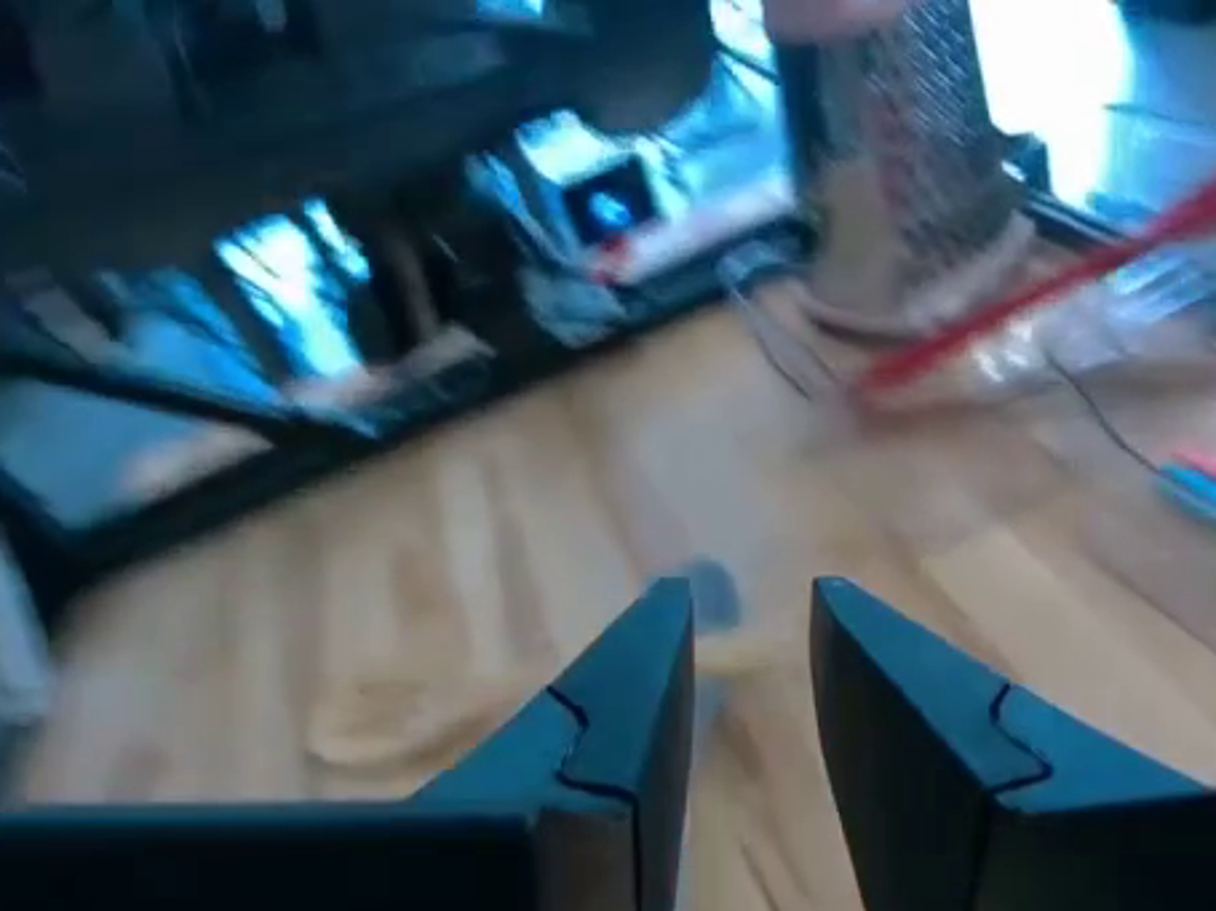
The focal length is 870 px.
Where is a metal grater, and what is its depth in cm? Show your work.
Pixel: (907, 188)
Opposite edges: (799, 184), (1002, 155)
Size in the image = sqrt((1002 - 799)^2 + (184 - 155)^2) = 205 px
Real size: about 12.4 cm
Depth = focal length * real size / size in the image = 870 * 12.4 / 205 = 52.6 cm
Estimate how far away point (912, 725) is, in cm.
7.3
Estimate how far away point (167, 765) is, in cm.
46.6
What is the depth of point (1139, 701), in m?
0.332
